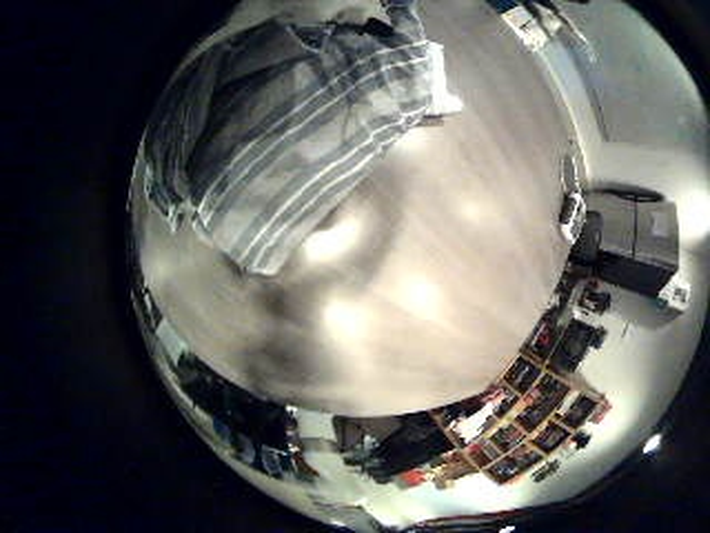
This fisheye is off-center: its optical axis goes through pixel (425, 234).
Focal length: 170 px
Could you estimate how far the point at x=400, y=152 is from the camera? Write numbers in words.
Answer:
twenty centimetres
The point at x=444, y=260 and the point at x=305, y=187: which one is nearer to the camera?
Answer:
the point at x=305, y=187
In this image, is the point at x=345, y=147 over 20 centimetres away from the camera?
Answer:
no
Distance between the point at x=400, y=152 and the point at x=367, y=194 please
Write numbers in words.
Answer:
seven centimetres
I need the actual distance from the point at x=345, y=147 to the point at x=305, y=187, not the on-screen one. Write numbers in words.
Answer:
four centimetres
Report the depth value at the point at x=342, y=320. Write numbers in words.
Answer:
twenty centimetres
